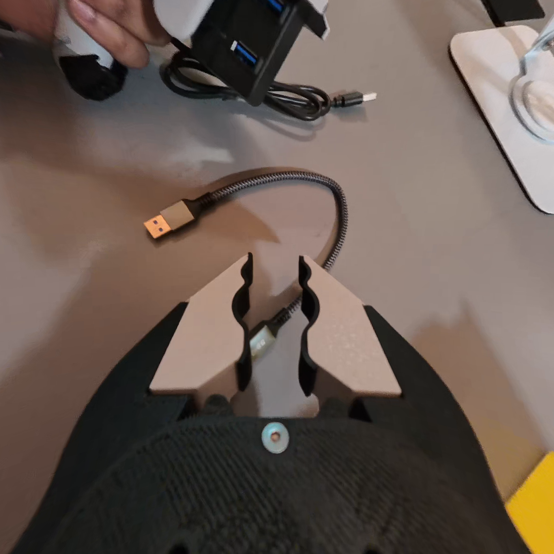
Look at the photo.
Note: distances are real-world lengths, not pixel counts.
The direct distance between the point at (296, 174) and the point at (484, 248) works out to 19.2 centimetres.
Measured from the camera, the point at (296, 174) is 17.8 centimetres away.
The distance between the lens and the point at (261, 344) is 14.9 centimetres.
From where the picture was taken, the point at (65, 318) is about 13.5 centimetres away.
